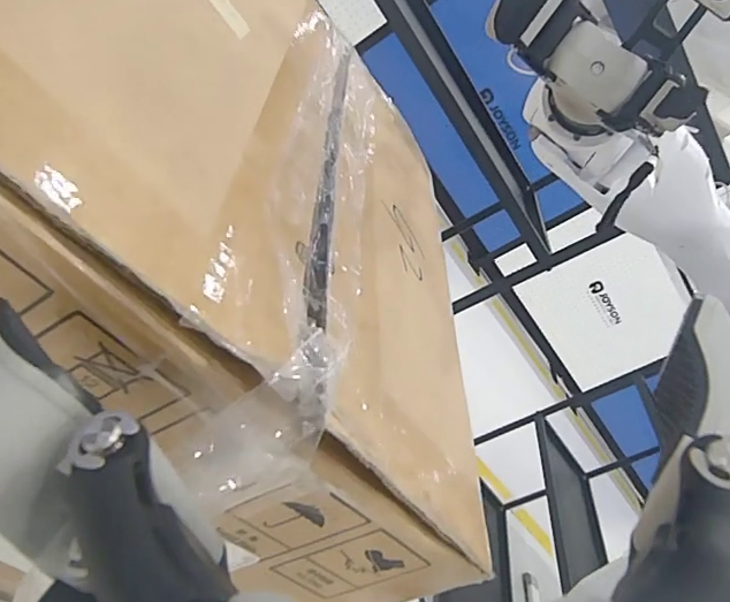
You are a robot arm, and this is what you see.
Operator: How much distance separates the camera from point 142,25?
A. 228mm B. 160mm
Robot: B.
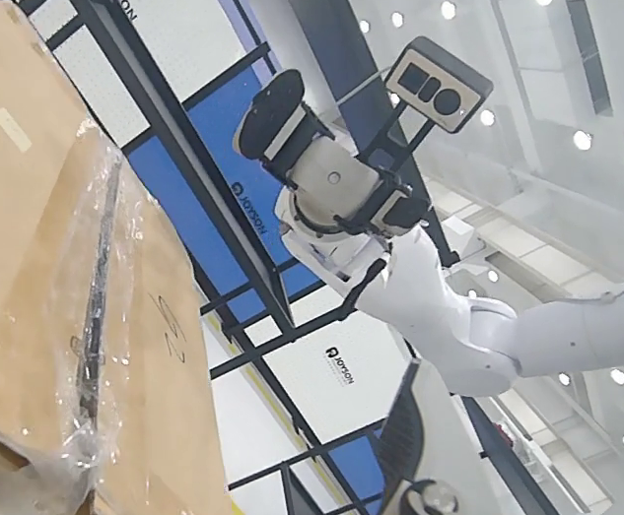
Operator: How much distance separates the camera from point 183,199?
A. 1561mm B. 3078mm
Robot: B.
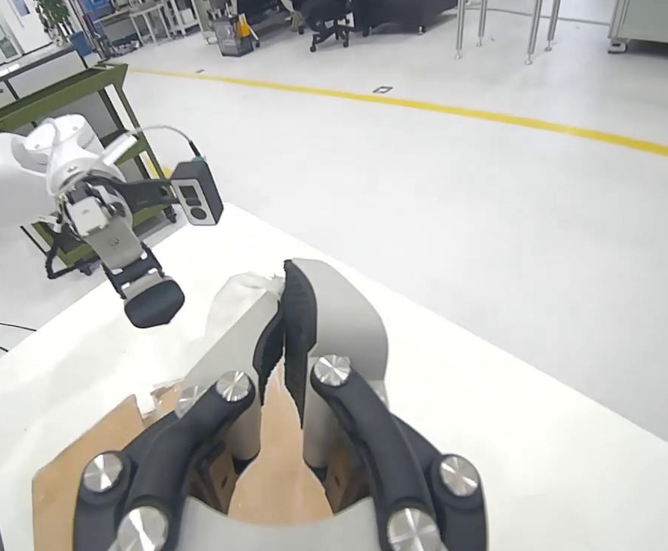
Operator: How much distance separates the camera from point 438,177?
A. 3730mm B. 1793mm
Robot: B.
